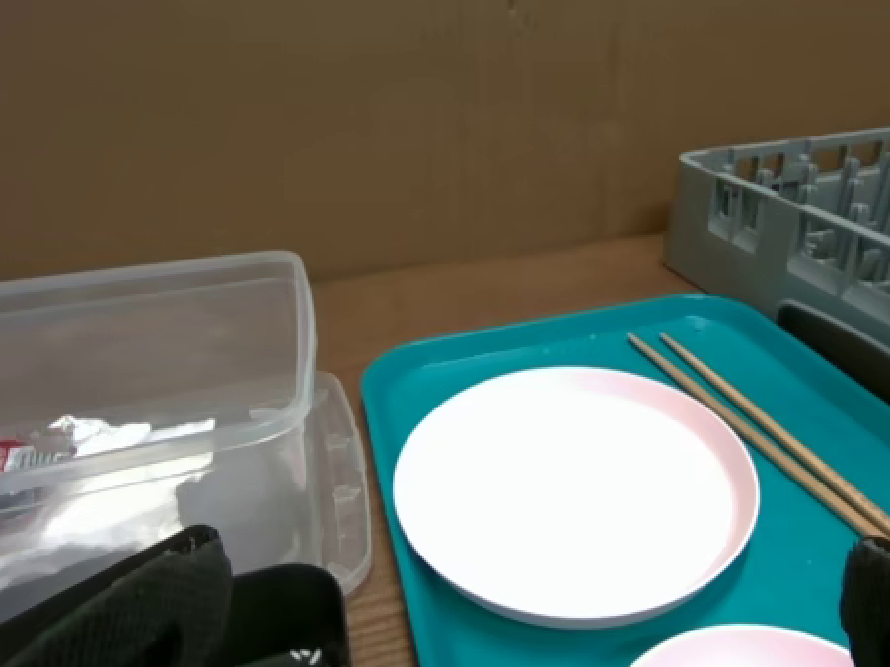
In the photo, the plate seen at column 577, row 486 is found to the right of the gripper.
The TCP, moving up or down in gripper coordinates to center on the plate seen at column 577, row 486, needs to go 15.4 cm down.
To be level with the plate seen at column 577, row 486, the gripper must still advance 20.6 cm.
